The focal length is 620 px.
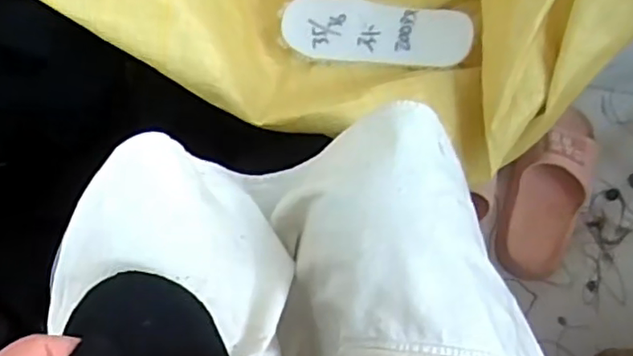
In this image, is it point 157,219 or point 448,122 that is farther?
point 448,122

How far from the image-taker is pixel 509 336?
1.315 feet

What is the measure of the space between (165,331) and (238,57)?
342 mm

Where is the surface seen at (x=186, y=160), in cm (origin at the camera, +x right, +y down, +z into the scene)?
(-9.0, -1.2, 42.7)

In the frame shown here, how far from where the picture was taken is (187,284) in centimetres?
36.8

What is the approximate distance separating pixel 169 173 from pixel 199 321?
0.335 ft

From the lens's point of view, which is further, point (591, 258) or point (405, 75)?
point (591, 258)

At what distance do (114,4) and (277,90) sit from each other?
171 mm

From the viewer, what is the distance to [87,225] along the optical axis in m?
0.372

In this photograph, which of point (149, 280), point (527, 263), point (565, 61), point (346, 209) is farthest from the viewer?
point (527, 263)

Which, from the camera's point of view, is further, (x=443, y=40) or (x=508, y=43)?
(x=443, y=40)

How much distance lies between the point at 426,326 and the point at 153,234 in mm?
177

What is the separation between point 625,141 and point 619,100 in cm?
6.1

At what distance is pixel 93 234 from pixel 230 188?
0.398ft

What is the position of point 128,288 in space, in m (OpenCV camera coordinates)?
(-0.105, 0.062, 0.343)

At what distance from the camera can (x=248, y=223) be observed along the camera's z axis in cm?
45.6

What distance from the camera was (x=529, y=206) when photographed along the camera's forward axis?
0.840 m

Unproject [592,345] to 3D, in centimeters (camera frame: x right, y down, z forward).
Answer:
(36.6, 22.3, 82.7)

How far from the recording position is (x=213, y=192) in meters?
0.442

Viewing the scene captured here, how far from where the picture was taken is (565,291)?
845mm

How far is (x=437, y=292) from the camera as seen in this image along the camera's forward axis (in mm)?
384

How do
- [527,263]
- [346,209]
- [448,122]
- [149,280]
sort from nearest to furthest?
[149,280]
[346,209]
[448,122]
[527,263]

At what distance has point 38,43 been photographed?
632 millimetres
